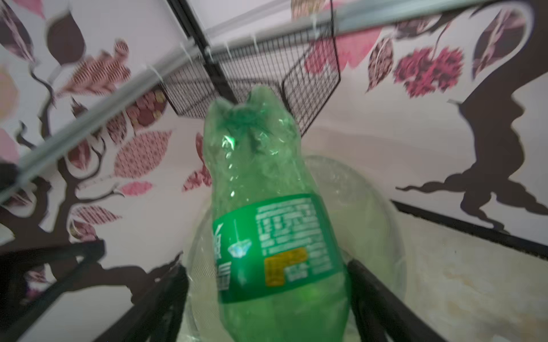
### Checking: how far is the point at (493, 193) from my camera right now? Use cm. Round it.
Approximately 36 cm.

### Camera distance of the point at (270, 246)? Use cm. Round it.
Roughly 7 cm.

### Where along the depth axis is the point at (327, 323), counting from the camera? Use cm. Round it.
About 7 cm from the camera.

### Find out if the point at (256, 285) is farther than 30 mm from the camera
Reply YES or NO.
YES

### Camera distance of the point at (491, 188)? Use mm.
360 mm or so.

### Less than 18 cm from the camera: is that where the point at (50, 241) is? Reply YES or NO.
NO

